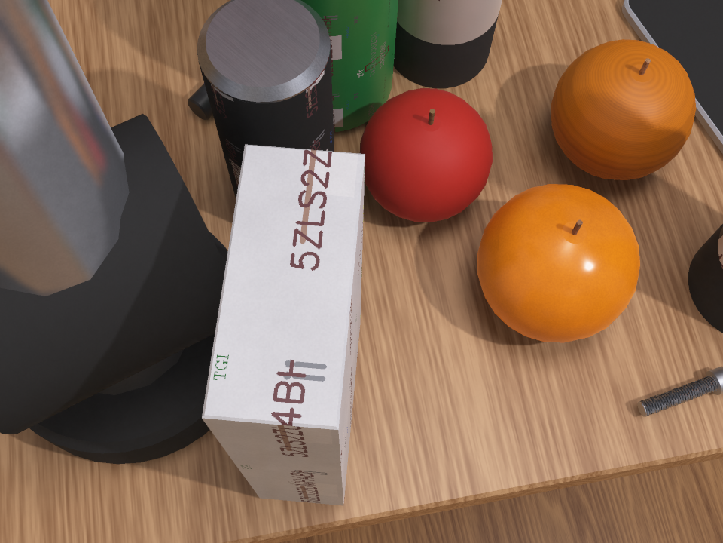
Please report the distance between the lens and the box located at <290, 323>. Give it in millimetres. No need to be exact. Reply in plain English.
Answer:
The camera depth at the box located at <290, 323> is 258 mm.
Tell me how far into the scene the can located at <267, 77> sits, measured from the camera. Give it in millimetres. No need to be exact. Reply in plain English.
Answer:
From the lens, the can located at <267, 77> is about 333 mm away.
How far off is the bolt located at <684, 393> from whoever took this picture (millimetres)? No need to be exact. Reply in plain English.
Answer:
From the lens, the bolt located at <684, 393> is about 415 mm away.
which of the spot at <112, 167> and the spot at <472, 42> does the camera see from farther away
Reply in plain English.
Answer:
Given the spot at <112, 167> and the spot at <472, 42>, the farther one from the lens is the spot at <472, 42>.
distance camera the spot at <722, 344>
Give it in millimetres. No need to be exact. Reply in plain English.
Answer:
In camera coordinates, the spot at <722, 344> has a depth of 435 mm.
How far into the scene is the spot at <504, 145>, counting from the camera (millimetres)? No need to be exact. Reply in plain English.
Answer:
The distance from the camera to the spot at <504, 145> comes out to 477 mm.
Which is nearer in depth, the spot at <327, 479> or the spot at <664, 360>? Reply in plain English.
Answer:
Checking the spot at <327, 479> against the spot at <664, 360>, the one with less depth is the spot at <327, 479>.
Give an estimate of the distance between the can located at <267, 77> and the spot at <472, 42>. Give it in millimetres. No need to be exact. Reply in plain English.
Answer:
Taking depth into account, the can located at <267, 77> and the spot at <472, 42> are 163 mm apart.
